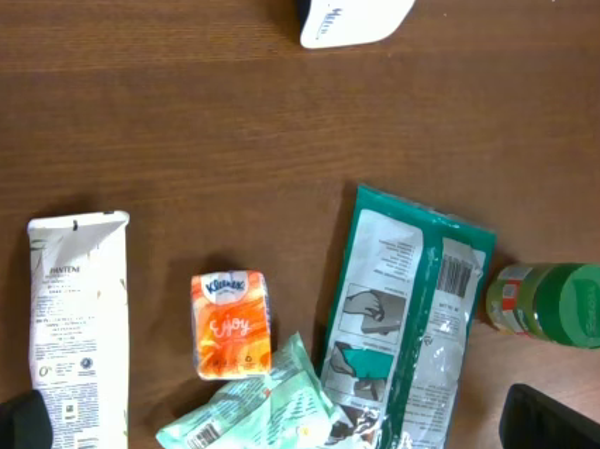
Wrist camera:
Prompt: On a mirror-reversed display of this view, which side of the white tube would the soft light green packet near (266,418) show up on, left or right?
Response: Left

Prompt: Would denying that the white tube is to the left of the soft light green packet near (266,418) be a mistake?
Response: Yes

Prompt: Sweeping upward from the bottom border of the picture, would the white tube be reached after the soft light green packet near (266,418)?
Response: Yes

